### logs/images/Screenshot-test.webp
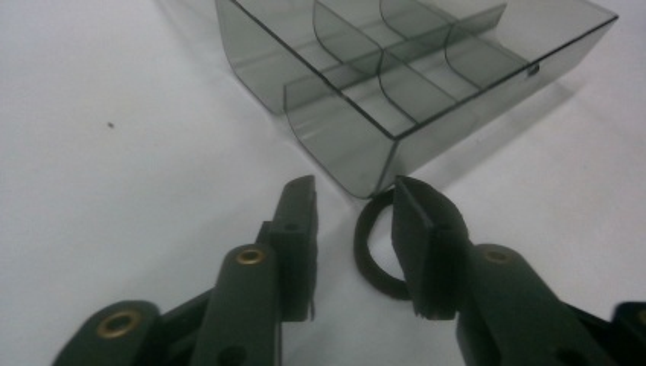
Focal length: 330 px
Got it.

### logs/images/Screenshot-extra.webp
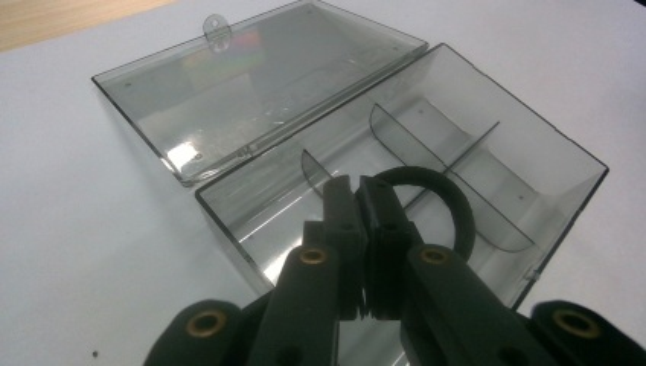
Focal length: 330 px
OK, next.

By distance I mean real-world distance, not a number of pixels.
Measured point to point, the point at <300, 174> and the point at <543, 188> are 162 millimeters apart.
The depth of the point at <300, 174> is 192 millimeters.
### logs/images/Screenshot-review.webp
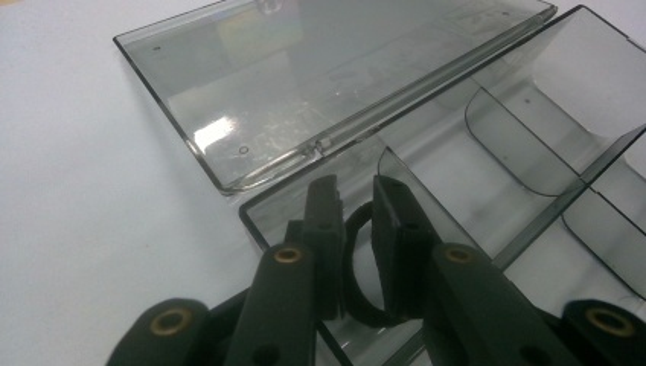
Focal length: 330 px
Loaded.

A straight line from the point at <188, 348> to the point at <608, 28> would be 204 millimeters long.
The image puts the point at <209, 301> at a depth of 119 millimeters.
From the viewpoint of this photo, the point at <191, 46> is 168 millimeters away.
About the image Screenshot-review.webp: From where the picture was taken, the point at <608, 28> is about 149 millimeters away.
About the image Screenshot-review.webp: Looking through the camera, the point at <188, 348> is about 49 millimeters away.
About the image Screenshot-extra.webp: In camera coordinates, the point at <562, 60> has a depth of 309 millimeters.
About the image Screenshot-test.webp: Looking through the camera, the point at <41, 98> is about 159 millimeters away.
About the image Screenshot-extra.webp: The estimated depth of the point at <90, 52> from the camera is 219 millimeters.
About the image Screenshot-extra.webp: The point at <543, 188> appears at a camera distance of 219 millimeters.
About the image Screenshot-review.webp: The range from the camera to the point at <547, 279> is 138 millimeters.
